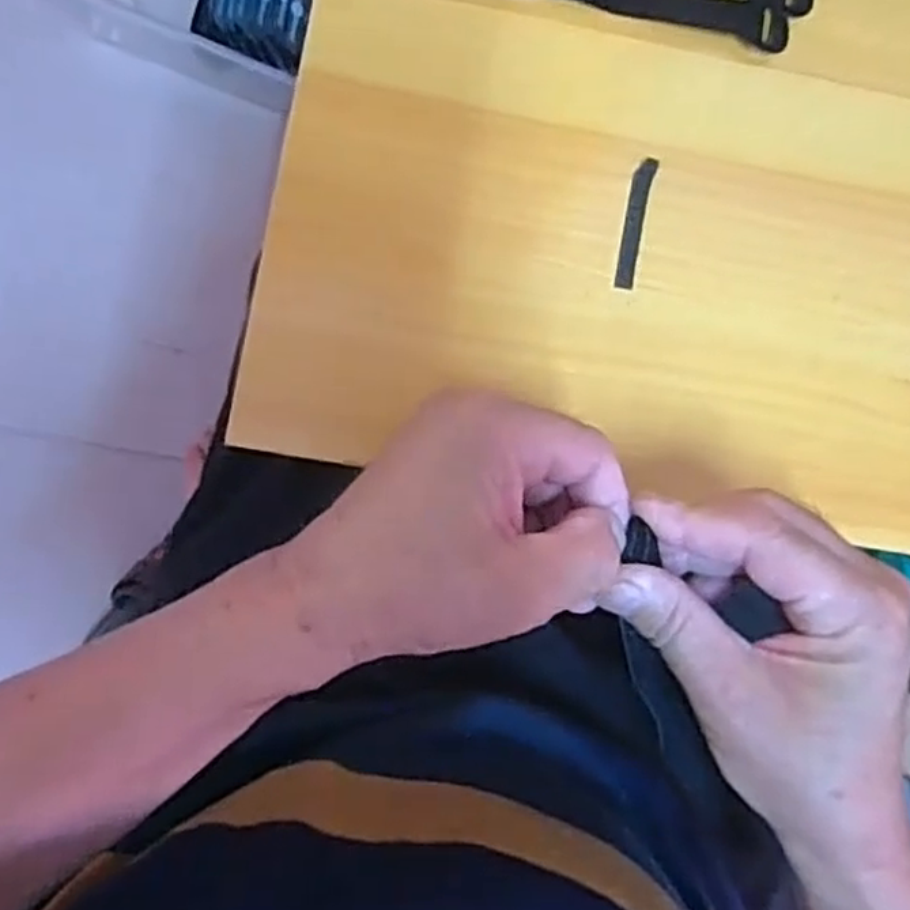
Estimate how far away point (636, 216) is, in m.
0.402
